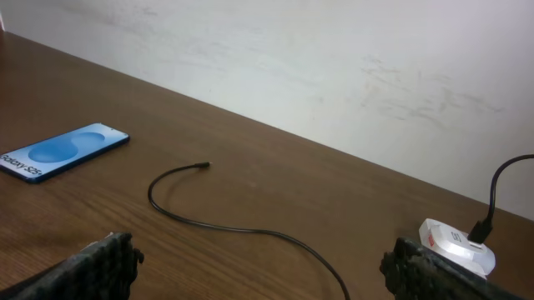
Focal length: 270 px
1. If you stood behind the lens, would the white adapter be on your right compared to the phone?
yes
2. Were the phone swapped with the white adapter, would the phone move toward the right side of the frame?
yes
